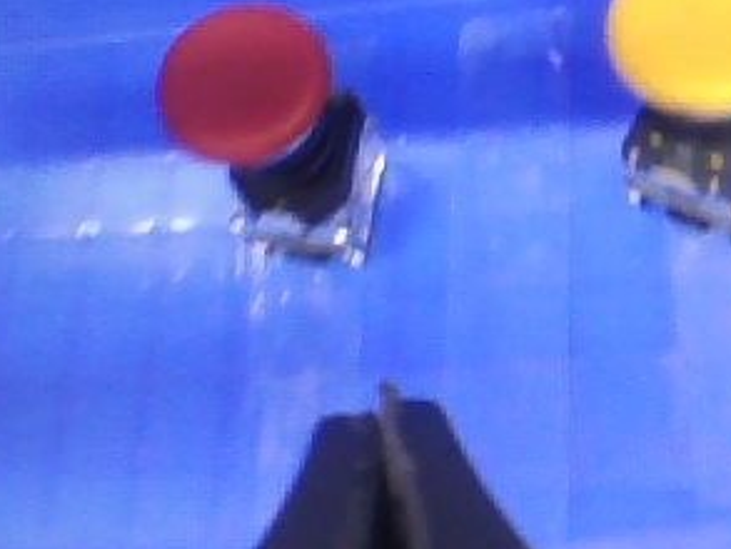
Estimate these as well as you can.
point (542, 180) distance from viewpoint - 31 cm
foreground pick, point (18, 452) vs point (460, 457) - point (460, 457)
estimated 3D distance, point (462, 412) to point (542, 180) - 6 cm
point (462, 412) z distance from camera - 30 cm
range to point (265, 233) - 31 cm
